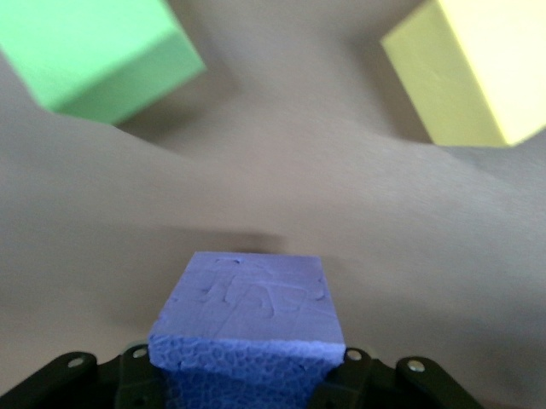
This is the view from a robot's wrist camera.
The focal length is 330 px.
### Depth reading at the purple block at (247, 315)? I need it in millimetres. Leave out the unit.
106

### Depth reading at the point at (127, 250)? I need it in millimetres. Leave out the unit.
191

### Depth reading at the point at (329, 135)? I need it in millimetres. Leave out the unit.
181

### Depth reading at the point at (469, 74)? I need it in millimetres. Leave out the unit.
122

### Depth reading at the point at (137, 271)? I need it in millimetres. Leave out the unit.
194

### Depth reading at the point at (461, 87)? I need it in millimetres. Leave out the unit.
131

